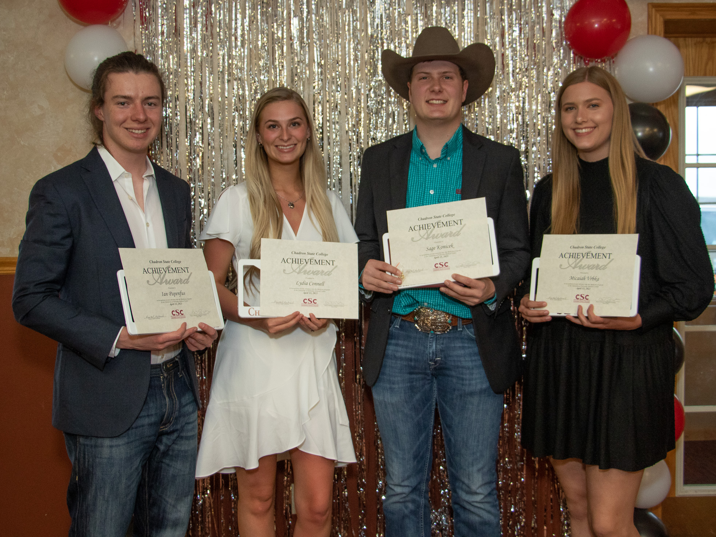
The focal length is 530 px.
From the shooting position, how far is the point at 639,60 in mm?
2229

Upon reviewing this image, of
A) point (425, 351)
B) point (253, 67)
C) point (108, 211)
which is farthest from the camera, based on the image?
point (253, 67)

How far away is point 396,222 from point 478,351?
52cm

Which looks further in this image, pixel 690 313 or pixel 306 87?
pixel 306 87

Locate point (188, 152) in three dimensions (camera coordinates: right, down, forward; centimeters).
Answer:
(-78, -53, 241)

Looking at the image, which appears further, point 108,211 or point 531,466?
point 531,466

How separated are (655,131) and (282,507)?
234 centimetres

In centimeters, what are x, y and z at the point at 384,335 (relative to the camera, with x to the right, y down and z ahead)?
(9, 23, 184)

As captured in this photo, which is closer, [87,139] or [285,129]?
[285,129]

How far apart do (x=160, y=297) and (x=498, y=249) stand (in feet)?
3.66

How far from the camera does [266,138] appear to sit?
6.27 feet

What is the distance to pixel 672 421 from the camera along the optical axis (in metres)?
1.75

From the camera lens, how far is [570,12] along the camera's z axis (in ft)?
7.49

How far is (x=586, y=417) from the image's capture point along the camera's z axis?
1.73m

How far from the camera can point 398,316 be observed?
1.87m

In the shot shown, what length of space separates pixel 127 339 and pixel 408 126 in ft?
5.17

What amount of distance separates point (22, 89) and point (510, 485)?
2891 mm

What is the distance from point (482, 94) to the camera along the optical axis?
2.20 metres

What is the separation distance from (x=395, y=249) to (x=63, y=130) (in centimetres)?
172

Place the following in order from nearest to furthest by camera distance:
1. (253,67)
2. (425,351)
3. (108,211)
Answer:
1. (108,211)
2. (425,351)
3. (253,67)

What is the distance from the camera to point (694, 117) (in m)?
2.78

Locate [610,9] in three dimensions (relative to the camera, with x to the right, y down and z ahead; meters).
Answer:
(1.05, -1.08, 2.19)

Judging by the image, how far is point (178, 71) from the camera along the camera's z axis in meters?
2.39
